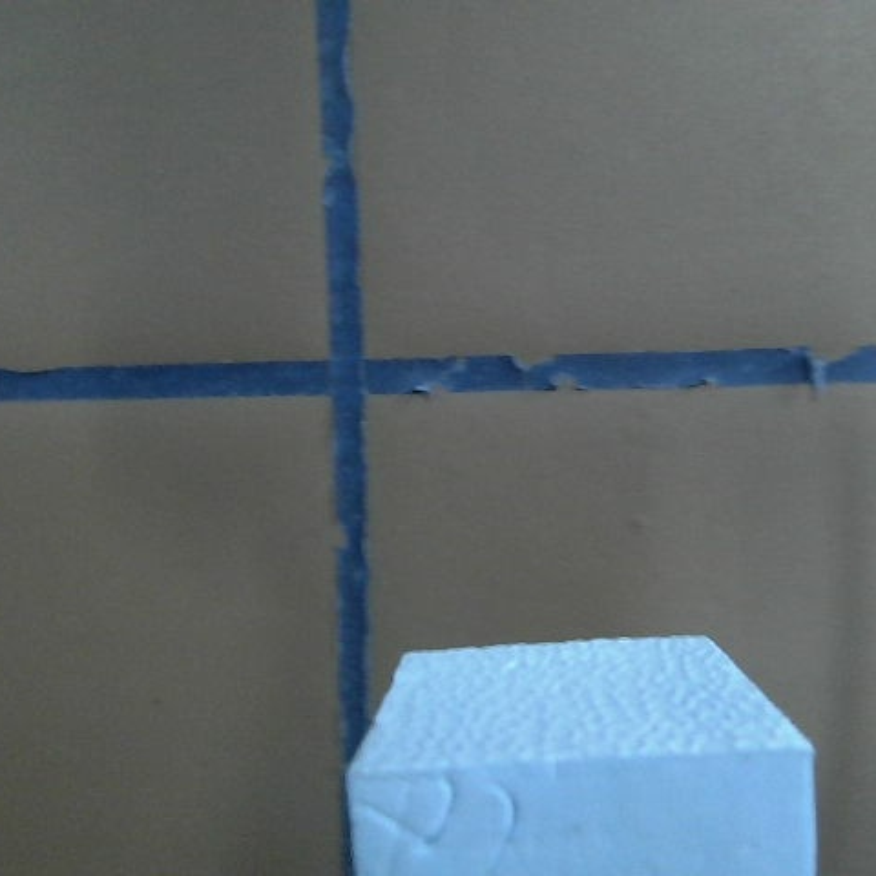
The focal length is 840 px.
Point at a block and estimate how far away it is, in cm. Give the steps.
Pixel: (603, 756)
Edge pixels: (356, 756), (813, 756)
Apparent span = 813 - 356 = 457 px
True span ~ 5.2 cm
Depth = focal length * true span / apparent span = 840 * 5.2 / 457 = 9.6 cm
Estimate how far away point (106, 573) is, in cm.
24.6
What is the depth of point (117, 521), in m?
0.246
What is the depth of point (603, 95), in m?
0.231
